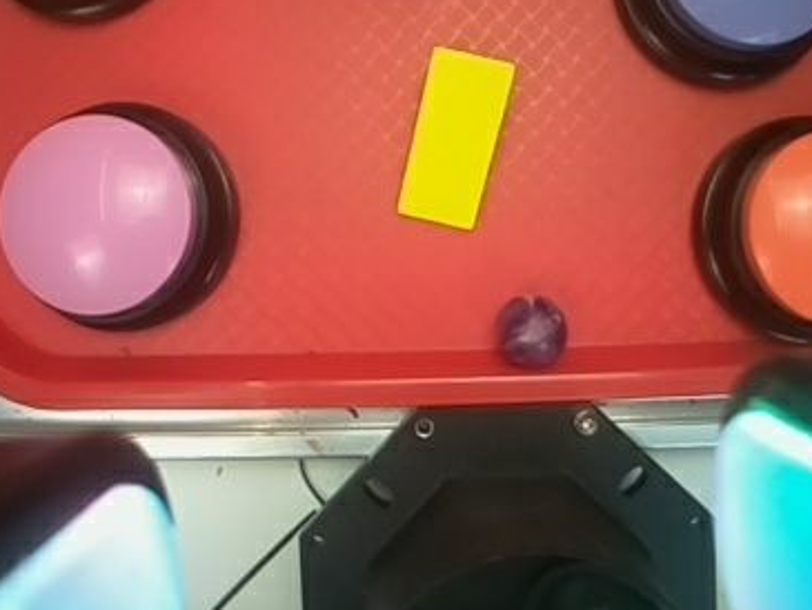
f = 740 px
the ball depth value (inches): 10.2
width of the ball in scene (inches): 1.0
